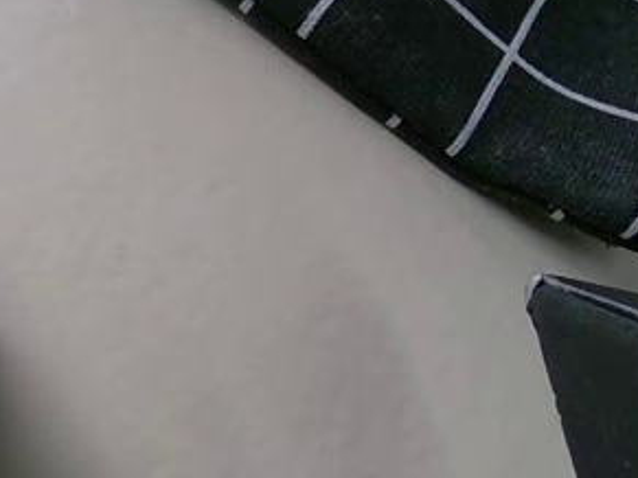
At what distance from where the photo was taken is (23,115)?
0.122 m

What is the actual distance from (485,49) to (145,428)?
10.5 cm

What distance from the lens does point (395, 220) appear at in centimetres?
15.2

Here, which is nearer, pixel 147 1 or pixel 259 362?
pixel 259 362

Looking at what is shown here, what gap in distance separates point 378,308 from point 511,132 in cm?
5.1

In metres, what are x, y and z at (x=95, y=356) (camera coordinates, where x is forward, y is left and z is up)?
(0.110, 0.029, -0.015)

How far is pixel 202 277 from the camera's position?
12.5 cm

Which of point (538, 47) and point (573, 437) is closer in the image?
point (573, 437)

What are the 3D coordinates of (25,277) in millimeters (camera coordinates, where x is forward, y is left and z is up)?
(110, 38, -5)

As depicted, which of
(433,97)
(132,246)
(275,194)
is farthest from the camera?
(433,97)

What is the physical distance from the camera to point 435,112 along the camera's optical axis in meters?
0.164

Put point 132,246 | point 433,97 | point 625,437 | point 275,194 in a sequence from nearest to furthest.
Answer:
point 625,437 → point 132,246 → point 275,194 → point 433,97

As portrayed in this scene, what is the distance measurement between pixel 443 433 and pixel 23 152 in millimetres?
74

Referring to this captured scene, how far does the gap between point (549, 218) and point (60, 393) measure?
0.106 m

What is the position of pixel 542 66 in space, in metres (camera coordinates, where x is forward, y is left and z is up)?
(0.182, -0.043, 0.034)

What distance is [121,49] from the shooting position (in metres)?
0.139

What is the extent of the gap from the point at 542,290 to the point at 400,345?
0.037 m

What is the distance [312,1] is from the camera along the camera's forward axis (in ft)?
0.521

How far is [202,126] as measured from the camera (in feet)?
0.460

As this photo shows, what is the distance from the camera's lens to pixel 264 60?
15.7 centimetres

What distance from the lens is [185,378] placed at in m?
0.115

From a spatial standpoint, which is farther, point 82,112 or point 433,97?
point 433,97

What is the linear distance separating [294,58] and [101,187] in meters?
0.054
